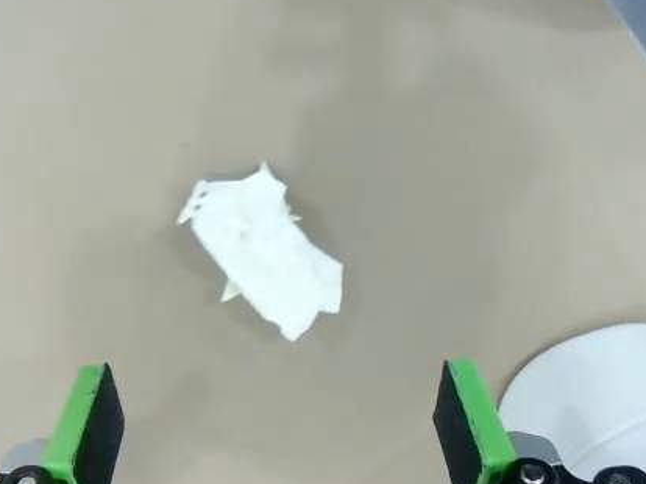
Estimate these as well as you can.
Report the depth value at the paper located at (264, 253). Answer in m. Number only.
0.268

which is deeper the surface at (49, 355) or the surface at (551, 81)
surface at (49, 355)

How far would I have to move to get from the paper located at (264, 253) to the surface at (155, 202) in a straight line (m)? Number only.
0.067

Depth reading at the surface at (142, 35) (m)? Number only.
0.262

